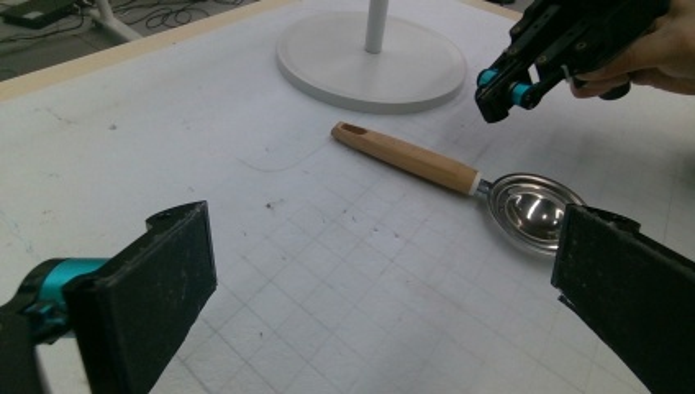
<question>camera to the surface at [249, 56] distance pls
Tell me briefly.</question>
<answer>The camera depth at the surface at [249, 56] is 37.9 centimetres.</answer>
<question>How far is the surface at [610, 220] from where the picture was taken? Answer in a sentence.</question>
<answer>The estimated depth of the surface at [610, 220] from the camera is 6.7 centimetres.</answer>
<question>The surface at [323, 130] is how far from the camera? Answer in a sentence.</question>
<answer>The picture puts the surface at [323, 130] at a depth of 30.6 centimetres.</answer>
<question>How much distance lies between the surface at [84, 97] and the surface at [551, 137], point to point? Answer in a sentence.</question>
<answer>The surface at [551, 137] lies at a distance from the surface at [84, 97] of about 42.3 centimetres.</answer>
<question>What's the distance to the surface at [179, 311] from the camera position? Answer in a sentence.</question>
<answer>The camera sees the surface at [179, 311] at a depth of 7.4 centimetres.</answer>
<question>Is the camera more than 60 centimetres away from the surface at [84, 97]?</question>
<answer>Nope.</answer>
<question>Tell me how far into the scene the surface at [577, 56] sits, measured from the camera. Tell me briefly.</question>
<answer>The depth of the surface at [577, 56] is 22.7 centimetres.</answer>
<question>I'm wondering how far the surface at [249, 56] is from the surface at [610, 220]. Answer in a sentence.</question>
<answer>The direct distance between the surface at [610, 220] and the surface at [249, 56] works out to 38.1 centimetres.</answer>
